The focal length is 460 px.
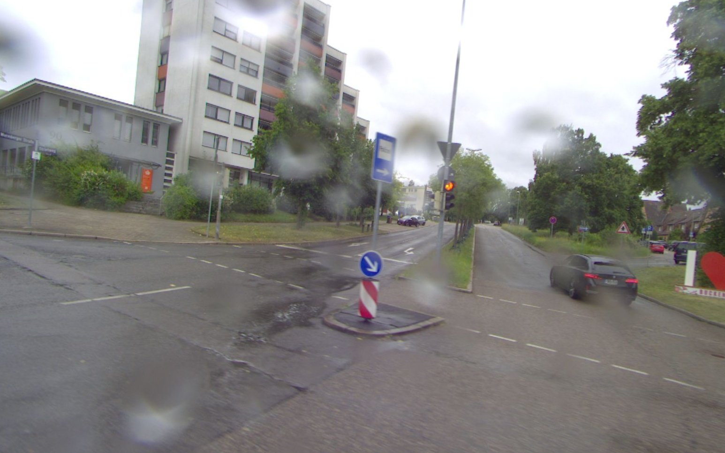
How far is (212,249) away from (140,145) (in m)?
29.3

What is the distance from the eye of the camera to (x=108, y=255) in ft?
41.9

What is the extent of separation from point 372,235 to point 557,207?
26.9 meters

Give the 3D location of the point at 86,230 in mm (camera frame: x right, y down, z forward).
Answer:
(-10834, 159, 18747)

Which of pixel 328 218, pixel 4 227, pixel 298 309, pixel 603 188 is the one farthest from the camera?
pixel 603 188

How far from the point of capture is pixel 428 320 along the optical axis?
8.34 metres

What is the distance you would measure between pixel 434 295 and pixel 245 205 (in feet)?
83.0

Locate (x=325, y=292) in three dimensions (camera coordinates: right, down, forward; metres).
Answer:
(-0.60, 1.04, 7.58)

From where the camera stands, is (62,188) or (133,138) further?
(133,138)

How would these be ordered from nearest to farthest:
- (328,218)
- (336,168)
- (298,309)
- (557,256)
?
(298,309) → (336,168) → (557,256) → (328,218)

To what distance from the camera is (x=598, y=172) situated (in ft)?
206

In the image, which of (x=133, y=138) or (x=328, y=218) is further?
(x=328, y=218)

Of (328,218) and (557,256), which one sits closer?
(557,256)

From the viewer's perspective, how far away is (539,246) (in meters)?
46.8

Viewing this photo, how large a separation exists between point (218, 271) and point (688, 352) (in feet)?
35.9

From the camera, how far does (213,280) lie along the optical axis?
35.6ft

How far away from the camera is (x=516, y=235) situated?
74035 millimetres

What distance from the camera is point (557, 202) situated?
182 ft

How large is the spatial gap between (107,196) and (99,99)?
1442 cm

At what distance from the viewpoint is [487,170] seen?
25.3 meters

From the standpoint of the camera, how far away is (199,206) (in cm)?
3011

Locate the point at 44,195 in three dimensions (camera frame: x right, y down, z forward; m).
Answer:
(-21.59, -1.98, 32.73)

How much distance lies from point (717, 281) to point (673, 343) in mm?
11014
